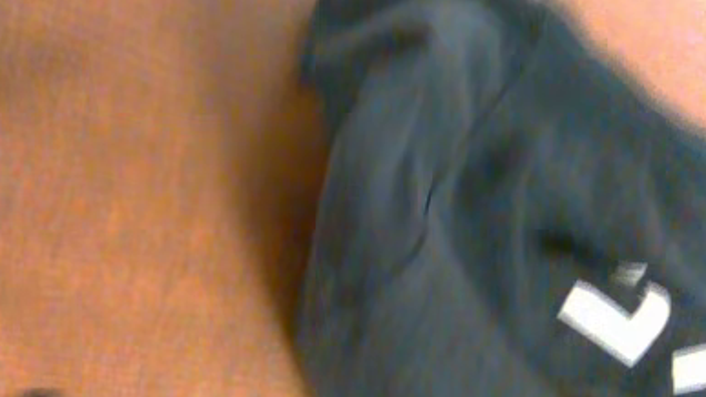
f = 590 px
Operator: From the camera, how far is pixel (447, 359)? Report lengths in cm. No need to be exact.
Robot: Pixel (447, 359) has a depth from the camera of 19 centimetres.
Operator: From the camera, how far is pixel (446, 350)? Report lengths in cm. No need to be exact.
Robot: Pixel (446, 350) has a depth from the camera of 19 centimetres.
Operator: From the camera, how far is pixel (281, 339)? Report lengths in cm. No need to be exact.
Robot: Pixel (281, 339) has a depth from the camera of 22 centimetres.
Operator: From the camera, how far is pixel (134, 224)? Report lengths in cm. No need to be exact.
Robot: Pixel (134, 224) has a depth from the camera of 20 centimetres.
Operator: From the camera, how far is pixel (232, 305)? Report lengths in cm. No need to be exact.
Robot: Pixel (232, 305) has a depth from the camera of 21 centimetres.
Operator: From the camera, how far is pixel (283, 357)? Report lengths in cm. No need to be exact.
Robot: Pixel (283, 357) has a depth from the camera of 21 centimetres.
